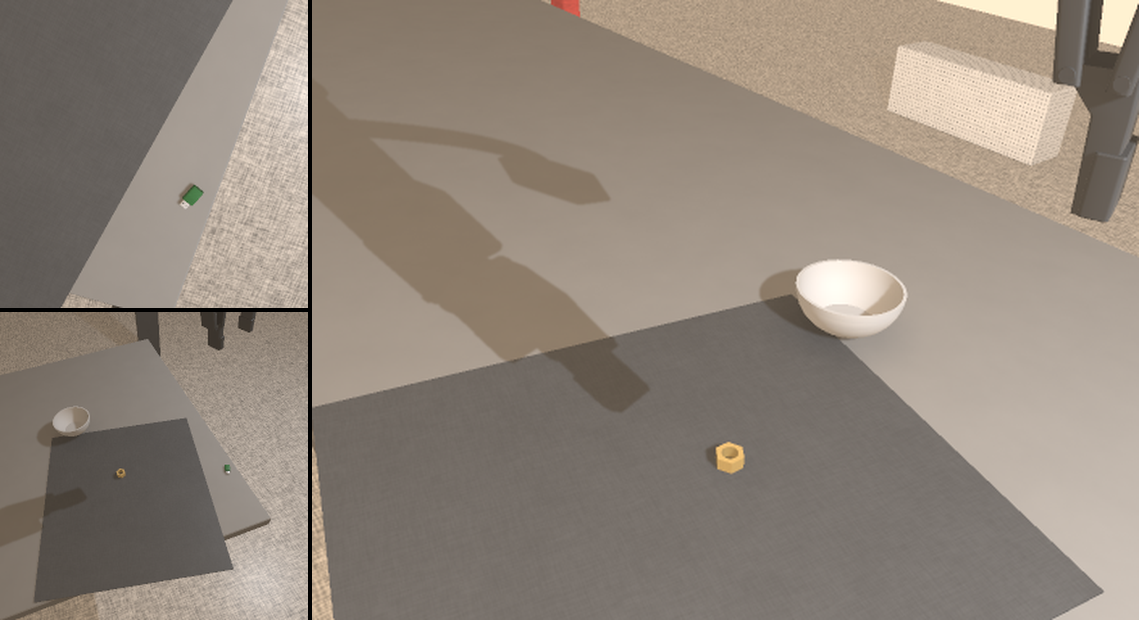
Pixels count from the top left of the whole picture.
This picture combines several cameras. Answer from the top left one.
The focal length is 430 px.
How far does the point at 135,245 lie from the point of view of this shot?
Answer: 44.6 centimeters
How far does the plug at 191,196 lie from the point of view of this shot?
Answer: 41.7 centimeters
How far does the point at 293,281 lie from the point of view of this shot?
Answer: 115.6 centimeters
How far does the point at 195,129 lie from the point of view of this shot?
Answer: 40.6 centimeters
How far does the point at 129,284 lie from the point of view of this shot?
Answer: 45.9 centimeters
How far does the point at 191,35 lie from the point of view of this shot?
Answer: 38.3 centimeters
